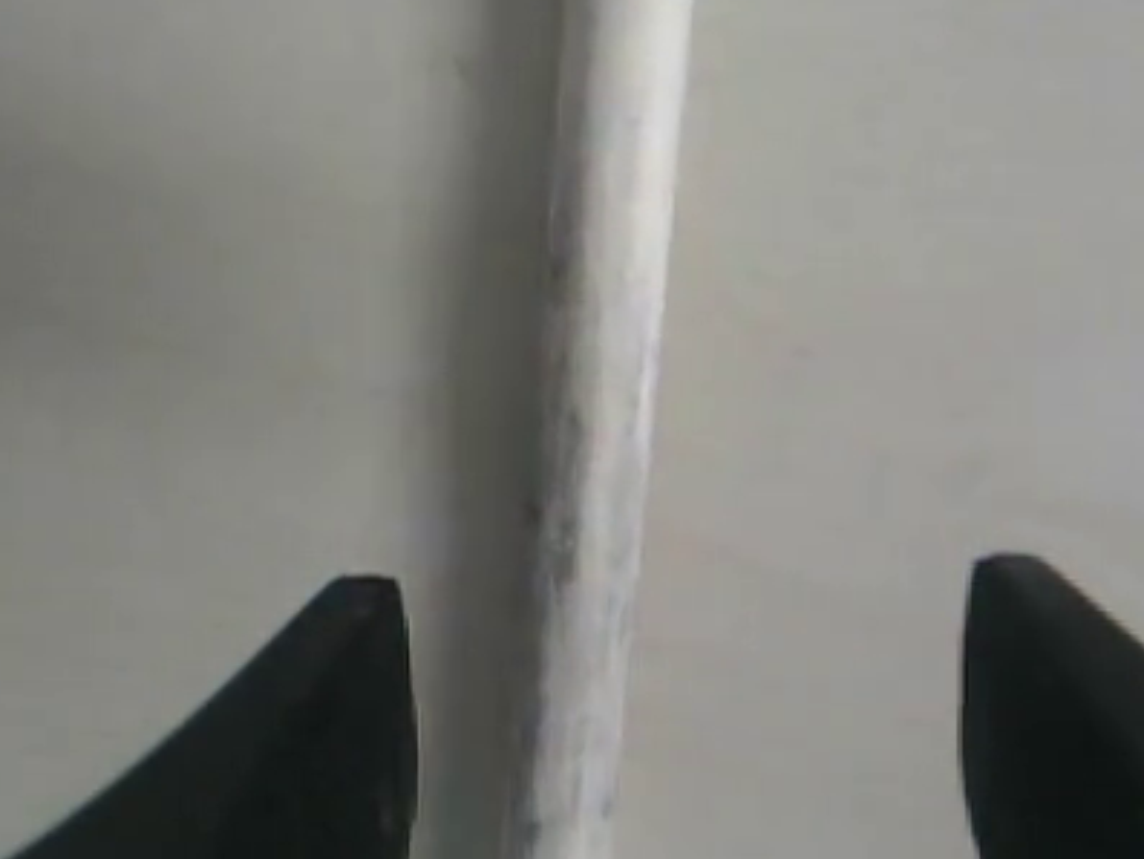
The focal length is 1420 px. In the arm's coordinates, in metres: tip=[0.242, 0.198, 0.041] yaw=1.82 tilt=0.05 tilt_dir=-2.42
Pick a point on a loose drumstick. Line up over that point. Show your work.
Loose drumstick: at (597, 306)
Spot straight below the gripper: (682, 413)
Gap right in the picture ≈ -0.011 m
Gap up in the picture ≈ 0.013 m
Picture right, in the arm's axes = (cos(yaw), sin(yaw)) = (cos(1.82), sin(1.82)) = (-0.247, 0.969)
Picture up, in the arm's axes = (-sin(yaw), cos(yaw)) = (-0.969, -0.247)
Move = gap right × picture right + gap up × picture up = -0.011 × (-0.247, 0.969) + 0.013 × (-0.969, -0.247) = (-0.010, -0.014) m
Goal = tip + move = (0.242, 0.198) + (-0.010, -0.014) = (0.232, 0.184) m
Distance to move = √((-0.010)² + (-0.014)²) = 0.017 m
Lined up before the move (within 0.02 m)? 0.017 < 0.02, so yes
